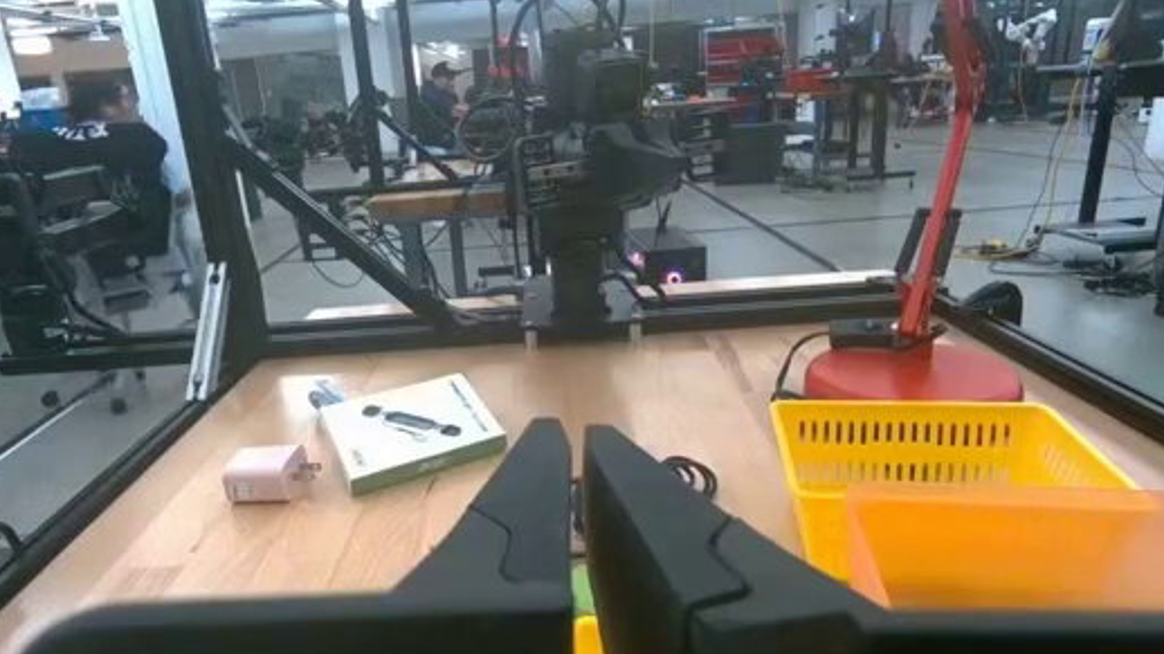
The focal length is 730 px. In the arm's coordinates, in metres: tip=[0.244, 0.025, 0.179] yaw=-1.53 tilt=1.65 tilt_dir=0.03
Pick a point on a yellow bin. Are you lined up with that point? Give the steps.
Yellow bin: at (985, 446)
Going straight down, the gripper lands: below the picture
Gap right in the picture ≈ 0.249 m
Gap up in the picture ≈ 0.292 m
Picture right, in the arm's axes = (cos(yaw), sin(yaw)) = (cos(-1.53), sin(-1.53)) = (0.041, -0.999)
Picture up, in the arm's axes = (-sin(yaw), cos(yaw)) = (0.999, 0.041)
Move = gap right × picture right + gap up × picture up = 0.249 × (0.041, -0.999) + 0.292 × (0.999, 0.041) = (0.302, -0.237) m
Target = tip + move = (0.244, 0.025) + (0.302, -0.237) = (0.546, -0.212) m
Distance to move = √(0.302² + (-0.237)²) = 0.384 m
Lined up (within 0.02 m)? 0.384 ≥ 0.02, so no
